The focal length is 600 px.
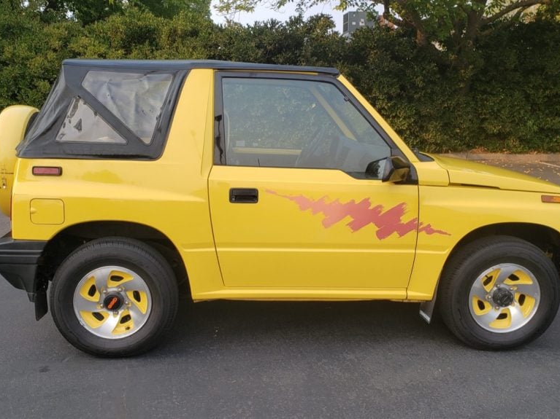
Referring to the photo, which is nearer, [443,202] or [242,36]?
[443,202]

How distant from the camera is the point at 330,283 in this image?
12.2 ft

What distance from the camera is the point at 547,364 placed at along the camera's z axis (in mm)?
3751

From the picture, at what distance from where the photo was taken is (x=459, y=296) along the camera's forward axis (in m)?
3.77

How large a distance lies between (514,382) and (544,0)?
11.8 metres

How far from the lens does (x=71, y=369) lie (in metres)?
3.55

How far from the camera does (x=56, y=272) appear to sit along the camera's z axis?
11.6 feet

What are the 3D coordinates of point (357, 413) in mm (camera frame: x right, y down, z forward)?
(401, 1061, 3129)

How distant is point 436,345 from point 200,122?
211 cm

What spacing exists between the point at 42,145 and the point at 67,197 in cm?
35

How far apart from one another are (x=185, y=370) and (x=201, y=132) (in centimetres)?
143

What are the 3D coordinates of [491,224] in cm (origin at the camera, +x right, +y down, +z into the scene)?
(133, 10, 382)

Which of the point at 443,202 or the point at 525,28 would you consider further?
the point at 525,28

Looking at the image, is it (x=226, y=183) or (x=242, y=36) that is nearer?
(x=226, y=183)

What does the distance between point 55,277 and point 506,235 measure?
111 inches

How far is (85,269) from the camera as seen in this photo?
353 centimetres

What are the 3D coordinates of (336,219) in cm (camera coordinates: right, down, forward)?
(34, 6, 360)

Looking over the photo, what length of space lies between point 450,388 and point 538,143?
12629mm

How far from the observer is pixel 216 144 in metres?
3.60

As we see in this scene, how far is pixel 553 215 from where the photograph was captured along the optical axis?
382cm

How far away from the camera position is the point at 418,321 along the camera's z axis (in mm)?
4407
